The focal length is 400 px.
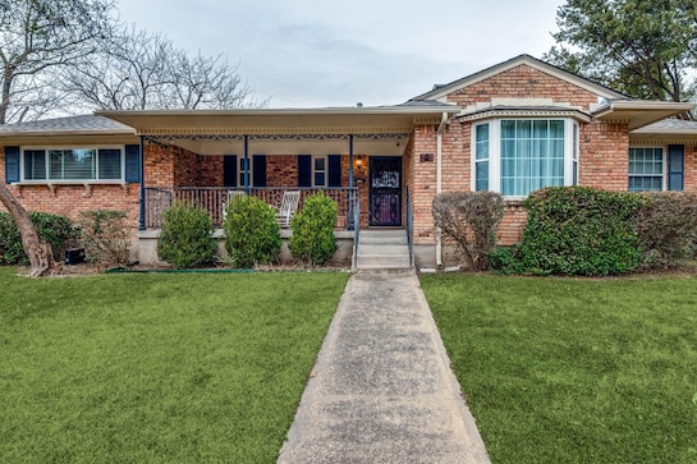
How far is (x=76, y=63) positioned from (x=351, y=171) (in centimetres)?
1534

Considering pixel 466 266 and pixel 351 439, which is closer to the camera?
pixel 351 439

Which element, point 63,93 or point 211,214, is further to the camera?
point 63,93

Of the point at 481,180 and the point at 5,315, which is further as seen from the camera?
the point at 481,180

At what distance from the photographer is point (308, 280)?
22.8 feet

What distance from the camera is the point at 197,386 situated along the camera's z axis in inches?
126

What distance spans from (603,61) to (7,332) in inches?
880

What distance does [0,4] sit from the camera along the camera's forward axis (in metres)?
8.58

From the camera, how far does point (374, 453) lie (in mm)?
2352

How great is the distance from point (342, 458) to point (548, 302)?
413 cm

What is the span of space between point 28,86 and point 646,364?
81.2 ft

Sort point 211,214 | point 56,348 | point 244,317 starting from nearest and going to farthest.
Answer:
1. point 56,348
2. point 244,317
3. point 211,214

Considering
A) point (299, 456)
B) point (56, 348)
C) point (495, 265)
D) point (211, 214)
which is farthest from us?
point (211, 214)

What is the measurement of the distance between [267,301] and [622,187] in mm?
7869

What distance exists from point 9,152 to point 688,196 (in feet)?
51.3

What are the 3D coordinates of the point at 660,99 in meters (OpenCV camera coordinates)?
(14.47, -6.16, 17.86)

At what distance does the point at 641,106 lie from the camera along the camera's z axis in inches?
301

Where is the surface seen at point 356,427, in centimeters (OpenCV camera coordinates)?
(6, 129, 264)

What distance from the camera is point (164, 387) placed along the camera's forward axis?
3.18 meters

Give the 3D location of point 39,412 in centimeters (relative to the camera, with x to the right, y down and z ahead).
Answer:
(-209, 122, 285)

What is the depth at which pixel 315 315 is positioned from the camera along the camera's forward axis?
5037 millimetres

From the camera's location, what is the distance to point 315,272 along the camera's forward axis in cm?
769

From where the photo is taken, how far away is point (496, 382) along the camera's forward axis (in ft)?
10.2
